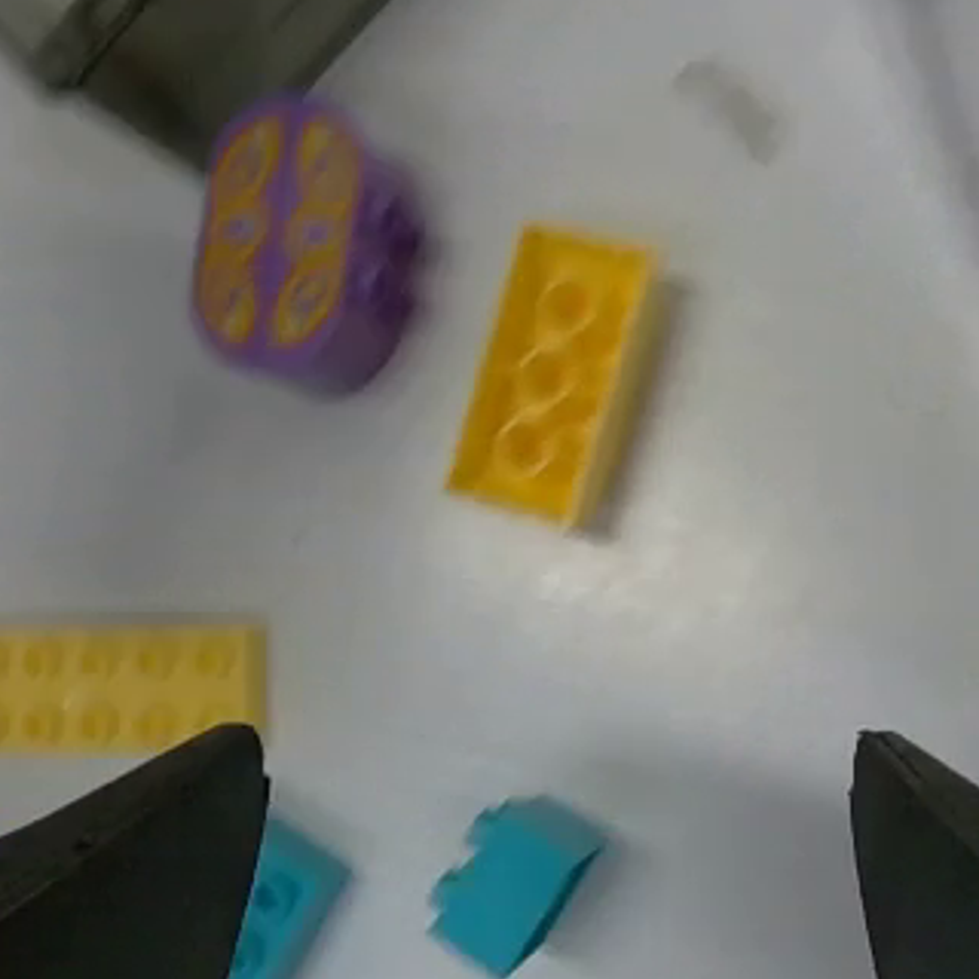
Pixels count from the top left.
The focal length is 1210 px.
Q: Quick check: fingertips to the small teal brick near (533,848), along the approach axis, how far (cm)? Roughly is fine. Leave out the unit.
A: 4
